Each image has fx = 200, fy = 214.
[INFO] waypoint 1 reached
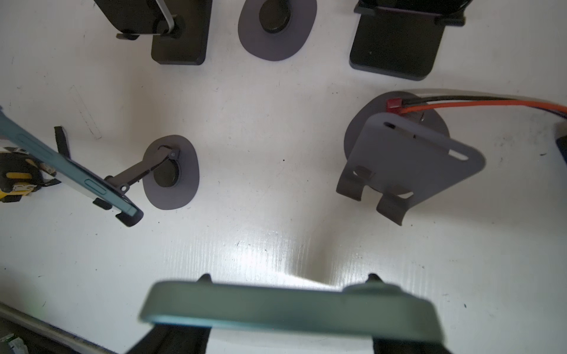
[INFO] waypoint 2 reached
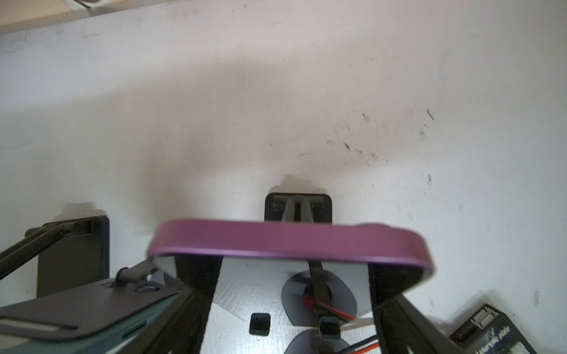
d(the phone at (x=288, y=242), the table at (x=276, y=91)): 21.5 cm
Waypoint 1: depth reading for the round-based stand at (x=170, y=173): 22.9 cm
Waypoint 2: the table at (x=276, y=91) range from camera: 23.2 cm
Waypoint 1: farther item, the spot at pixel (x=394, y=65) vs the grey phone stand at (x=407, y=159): the spot at pixel (x=394, y=65)
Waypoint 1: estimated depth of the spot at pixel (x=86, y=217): 27.1 cm
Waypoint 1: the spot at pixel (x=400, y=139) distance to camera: 10.7 cm
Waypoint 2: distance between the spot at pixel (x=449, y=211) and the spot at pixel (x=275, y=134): 20.0 cm
